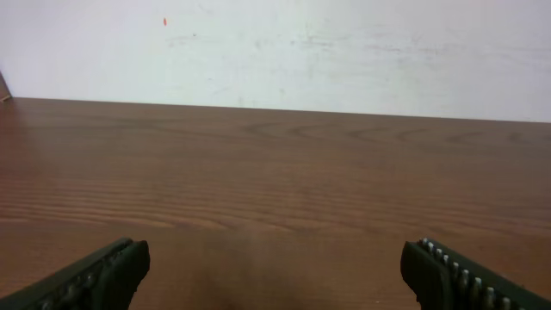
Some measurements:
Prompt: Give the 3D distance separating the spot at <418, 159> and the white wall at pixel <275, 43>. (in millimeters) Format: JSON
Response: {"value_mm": 342}

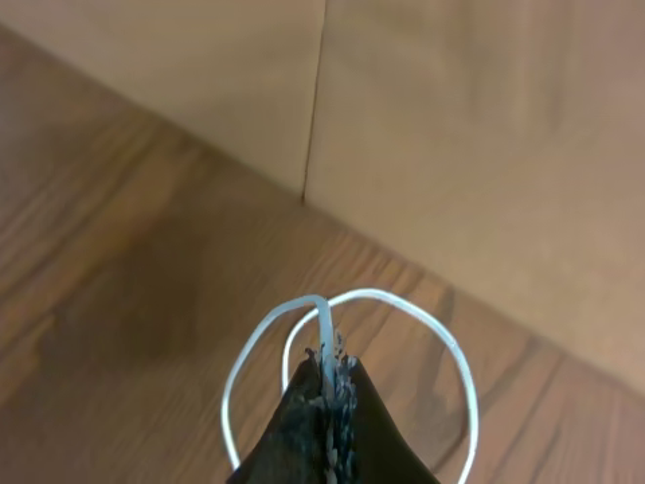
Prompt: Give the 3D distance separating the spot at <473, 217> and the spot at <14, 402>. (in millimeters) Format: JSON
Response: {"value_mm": 269}

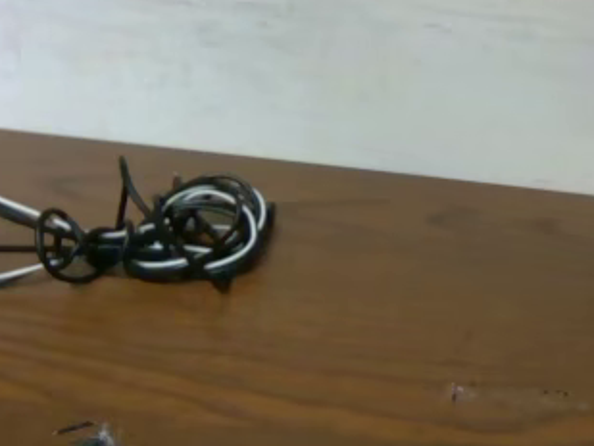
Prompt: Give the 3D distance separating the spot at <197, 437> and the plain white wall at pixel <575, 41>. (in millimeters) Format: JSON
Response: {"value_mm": 447}

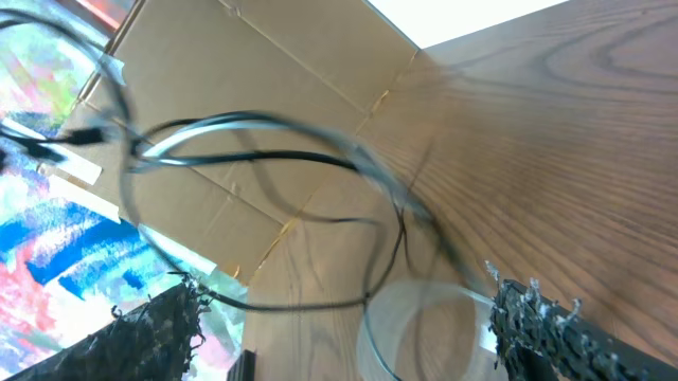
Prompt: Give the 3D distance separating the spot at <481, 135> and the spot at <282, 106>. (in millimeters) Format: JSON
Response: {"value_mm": 574}

